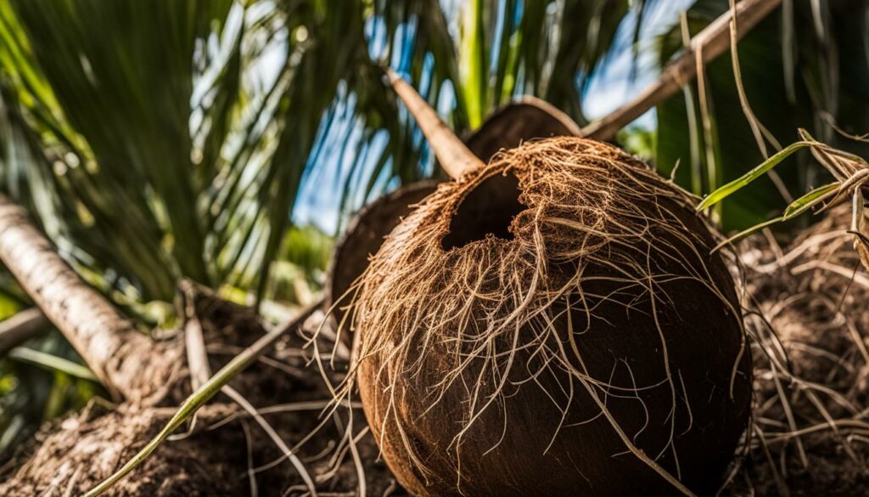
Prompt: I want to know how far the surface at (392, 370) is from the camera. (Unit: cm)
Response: Maybe 36.2 cm.

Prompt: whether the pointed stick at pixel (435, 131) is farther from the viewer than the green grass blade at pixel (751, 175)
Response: Yes.

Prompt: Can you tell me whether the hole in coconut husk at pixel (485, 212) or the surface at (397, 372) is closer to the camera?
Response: The surface at (397, 372), I think.

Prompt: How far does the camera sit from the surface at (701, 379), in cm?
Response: Roughly 34.7 cm.

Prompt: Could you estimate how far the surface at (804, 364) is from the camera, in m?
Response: I'd say 0.472 m.

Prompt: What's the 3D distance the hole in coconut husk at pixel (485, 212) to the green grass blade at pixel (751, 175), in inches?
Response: Estimated: 4.9 in.

